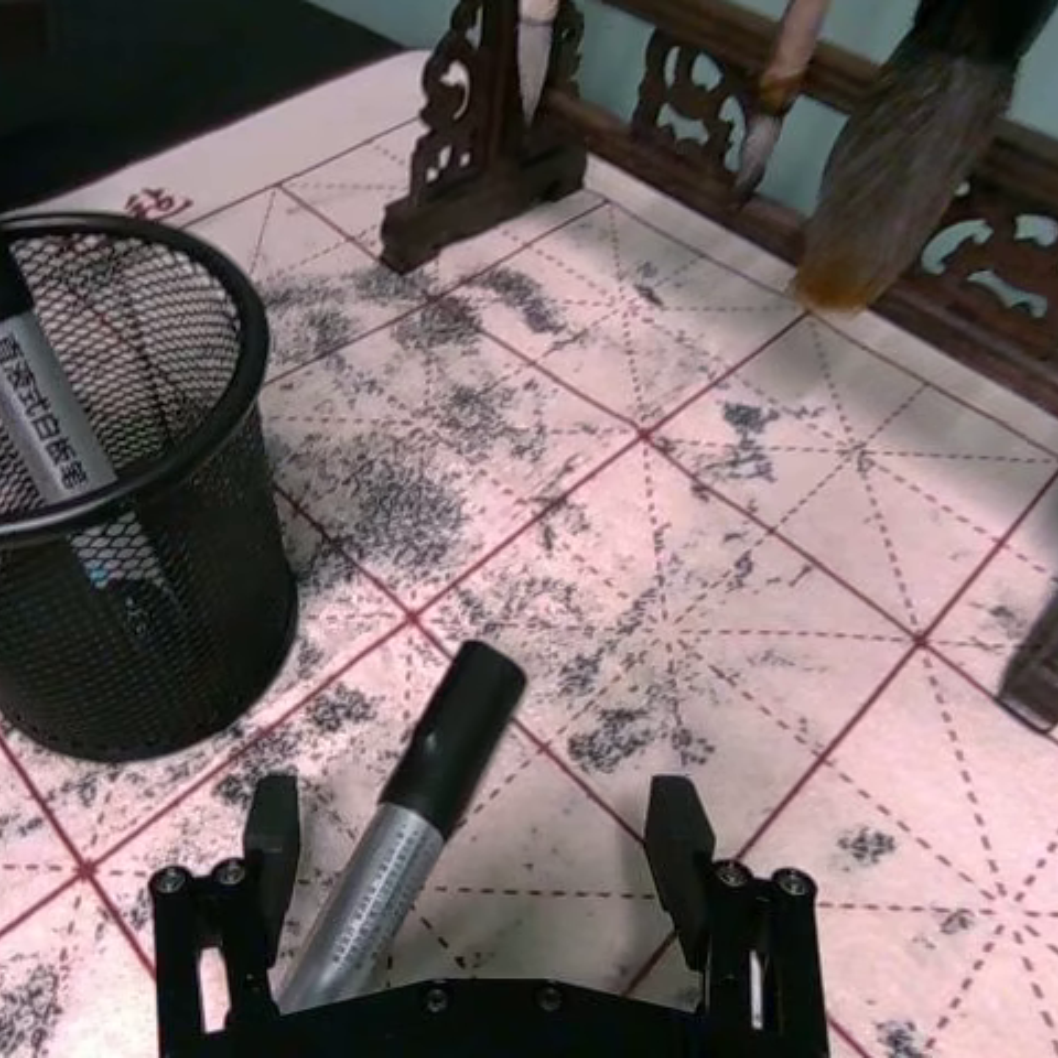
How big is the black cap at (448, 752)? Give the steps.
Actual size ≈ 4.3 cm
Edge pixels: (417, 812), (500, 654)
Size in pixels = √((500 - 417)² + (812 - 654)²) = 178 px
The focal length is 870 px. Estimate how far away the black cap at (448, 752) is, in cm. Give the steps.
Depth = focal length × actual size / size in pixels = 870 × 4.3 / 178 = 21.0 cm
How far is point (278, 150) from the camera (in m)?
0.384
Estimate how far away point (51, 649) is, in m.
0.173
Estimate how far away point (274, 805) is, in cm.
15.1
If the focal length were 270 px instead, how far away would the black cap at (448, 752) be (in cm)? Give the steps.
Depth = focal length × actual size / size in pixels = 270 × 4.3 / 178 = 6.5 cm
